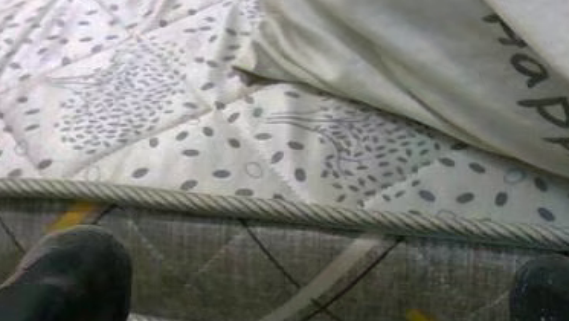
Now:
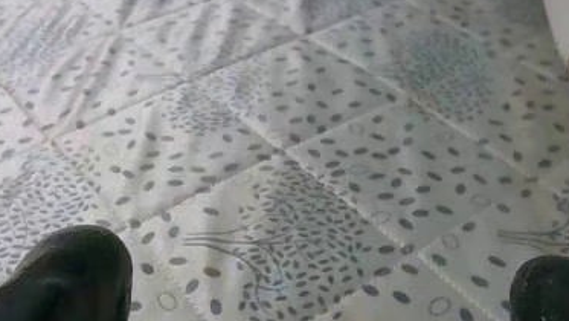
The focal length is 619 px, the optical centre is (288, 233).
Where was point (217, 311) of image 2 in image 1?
[301, 178]
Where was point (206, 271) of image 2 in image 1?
[290, 144]
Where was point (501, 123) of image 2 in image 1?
out of view
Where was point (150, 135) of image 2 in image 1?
[230, 31]
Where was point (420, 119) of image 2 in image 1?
hidden
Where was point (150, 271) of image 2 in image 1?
[236, 145]
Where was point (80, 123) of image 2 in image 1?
[162, 21]
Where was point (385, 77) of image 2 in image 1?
out of view
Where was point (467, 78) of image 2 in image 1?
out of view
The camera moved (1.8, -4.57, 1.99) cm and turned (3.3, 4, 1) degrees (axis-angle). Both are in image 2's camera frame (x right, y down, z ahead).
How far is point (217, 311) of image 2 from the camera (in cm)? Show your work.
Same point in image 1: (301, 178)
Lens distortion: small
With the camera's turn undone = (301, 178) rotated by (-3.3, -4, -1) degrees = (257, 214)
Shift in y = 214 - 311 = -97 px
Pixels from centre = 214 - 233 = -19 px
Depth = (focal length × move down - pixels from centre × move ahead) / shift = (619 × (-4.57) - (-19) × 1.99) / (-97) = (-2828.83 - (-37.81)) / (-97) = -2791.02 / (-97) = 28.8 cm
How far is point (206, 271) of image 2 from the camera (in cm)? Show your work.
Same point in image 1: (290, 144)
Lens distortion: small
With the camera's turn undone = (290, 144) rotated by (-3.3, -4, -1) degrees = (246, 180)
Shift in y = 180 - 271 = -91 px
Pixels from centre = 180 - 233 = -53 px
Depth = (focal length × move down - pixels from centre × move ahead) / shift = (619 × (-4.57) - (-53) × 1.99) / (-91) = (-2828.83 - (-105.47)) / (-91) = -2723.36 / (-91) = 29.9 cm
